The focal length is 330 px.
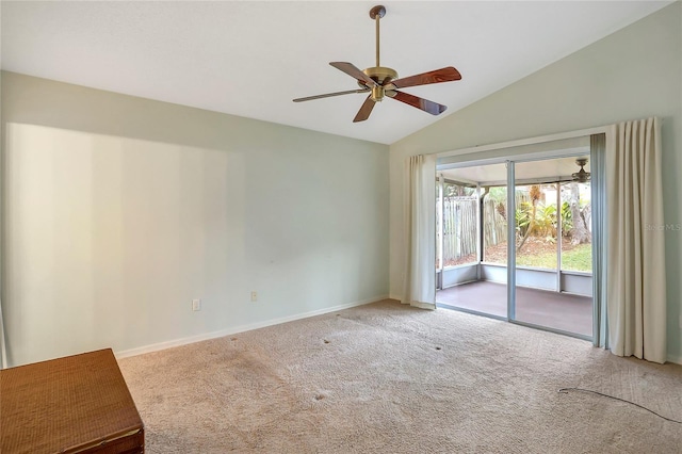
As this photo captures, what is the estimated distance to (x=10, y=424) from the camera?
1.13 metres

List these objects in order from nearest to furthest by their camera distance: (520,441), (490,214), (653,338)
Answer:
(520,441) → (653,338) → (490,214)

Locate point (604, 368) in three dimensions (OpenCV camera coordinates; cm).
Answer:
(237, 127, 300)

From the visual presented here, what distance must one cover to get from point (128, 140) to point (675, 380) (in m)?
5.32

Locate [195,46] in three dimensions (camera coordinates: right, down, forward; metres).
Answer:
(-1.20, -1.49, 2.74)

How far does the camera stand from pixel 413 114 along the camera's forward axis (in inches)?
179

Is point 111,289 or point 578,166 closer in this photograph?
point 111,289

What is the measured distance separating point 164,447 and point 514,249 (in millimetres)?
4173

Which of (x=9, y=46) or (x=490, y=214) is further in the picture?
(x=490, y=214)

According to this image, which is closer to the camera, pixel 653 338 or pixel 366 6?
pixel 366 6

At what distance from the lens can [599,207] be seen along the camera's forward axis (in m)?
3.56

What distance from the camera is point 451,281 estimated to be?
540 centimetres

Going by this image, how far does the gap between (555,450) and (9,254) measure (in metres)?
4.24

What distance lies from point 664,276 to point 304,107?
402 cm

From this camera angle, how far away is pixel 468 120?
457cm

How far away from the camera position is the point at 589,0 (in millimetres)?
2914

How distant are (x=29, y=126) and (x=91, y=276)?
1.39 metres

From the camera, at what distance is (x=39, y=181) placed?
2.88 m

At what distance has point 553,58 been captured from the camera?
373 centimetres

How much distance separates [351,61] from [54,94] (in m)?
2.67

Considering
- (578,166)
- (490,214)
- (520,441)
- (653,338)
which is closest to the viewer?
(520,441)

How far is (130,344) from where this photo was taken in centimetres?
332

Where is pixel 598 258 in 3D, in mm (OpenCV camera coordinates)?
(2766, 338, 3580)
